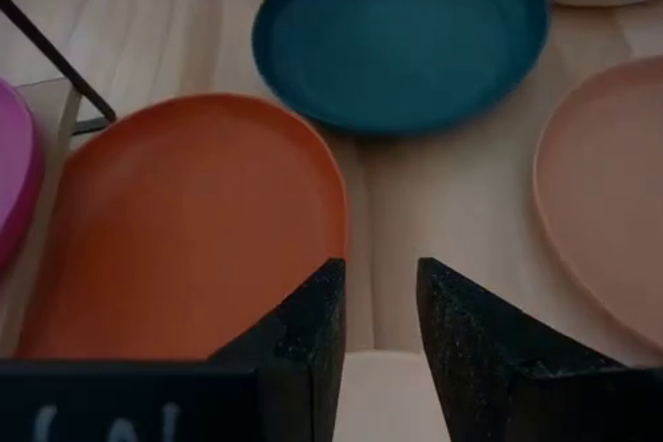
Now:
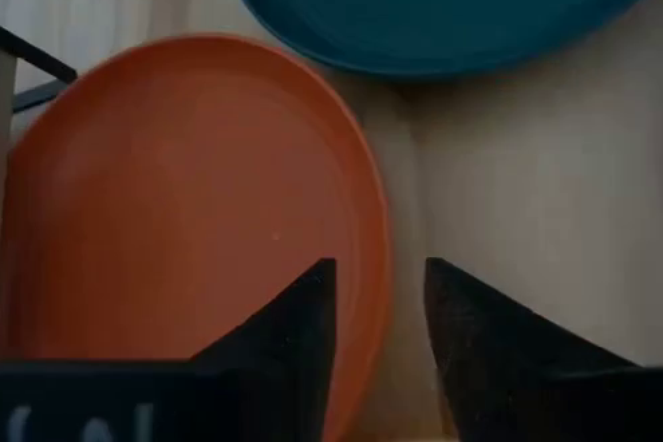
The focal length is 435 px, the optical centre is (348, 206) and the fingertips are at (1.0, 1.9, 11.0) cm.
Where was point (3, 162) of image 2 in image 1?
[60, 170]
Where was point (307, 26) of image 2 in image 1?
[301, 93]
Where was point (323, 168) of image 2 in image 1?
[305, 188]
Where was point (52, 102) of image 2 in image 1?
[102, 131]
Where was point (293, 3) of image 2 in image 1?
[293, 78]
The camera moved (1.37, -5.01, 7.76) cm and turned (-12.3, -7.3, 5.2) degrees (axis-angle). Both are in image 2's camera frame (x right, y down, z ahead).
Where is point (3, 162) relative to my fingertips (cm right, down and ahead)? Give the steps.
Match in image 1: (60, 170)
Lens distortion: small
Corrected for the turn = (60, 170) rotated by (12.3, 7.3, -5.2) degrees = (120, 102)
Parallax in x = 120 - 3 = 117 px
Pixels from centre = 120 - 348 = -228 px
Depth = (focal length * move right - pixels from centre * move ahead) / parallax = (435 * 1.37 - (-228) * 7.76) / 117 = (595.95 - (-1769.28)) / 117 = 2365.23 / 117 = 20.2 cm
Right of the camera ≈ -16.2 cm
Down from the camera ≈ -2.1 cm
Offset = (right, down, depth) - fingertips = (-16.2, -2.1, 20.2) - (1.0, 1.9, 11.0) = (-17.2, -4.0, 9.2) cm
Between the fingers? no
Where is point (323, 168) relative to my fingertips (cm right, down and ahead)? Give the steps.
Match in image 1: (305, 188)
Lens distortion: small
Corrected for the turn = (305, 188) rotated by (12.3, 7.3, -5.2) degrees = (354, 94)
Parallax in y = 94 - 168 = -74 px
Pixels from centre = 94 - 206 = -112 px
Depth = (focal length * move down - pixels from centre * move ahead) / parallax = (435 * (-5.01) - (-112) * 7.76) / (-74) = (-2179.35 - (-869.12)) / (-74) = -1310.23 / (-74) = 17.7 cm
Right of the camera = (x - centre x) * depth / focal length = (323 - 348) * 17.7 / 435 = -1.0 cm
Down from the camera = (y - centre y) * depth / focal length = (168 - 206) * 17.7 / 435 = -1.5 cm
Offset = (right, down, depth) - fingertips = (-1.0, -1.5, 17.7) - (1.0, 1.9, 11.0) = (-2.0, -3.4, 6.7) cm
Between the fingers? no
